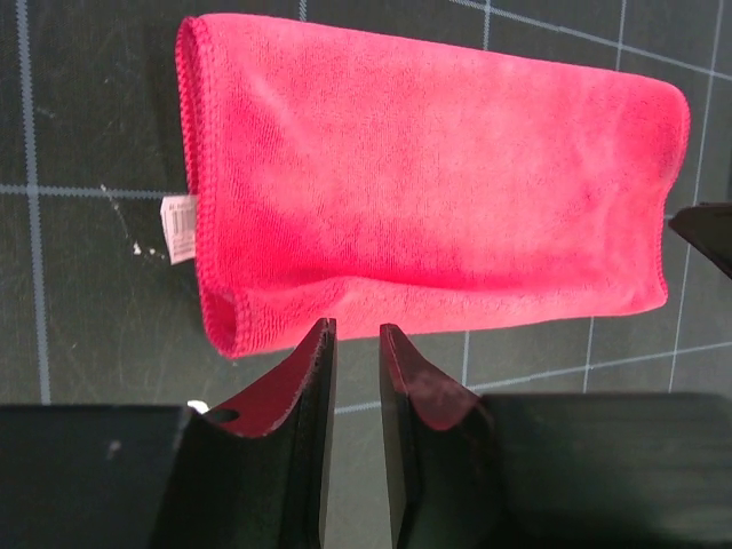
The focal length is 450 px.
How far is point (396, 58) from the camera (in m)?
0.20
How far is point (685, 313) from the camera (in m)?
0.36
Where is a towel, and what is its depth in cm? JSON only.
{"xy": [426, 188], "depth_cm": 22.3}
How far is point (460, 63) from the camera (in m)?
0.22
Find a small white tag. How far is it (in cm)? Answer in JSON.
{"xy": [178, 208], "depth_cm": 17.0}
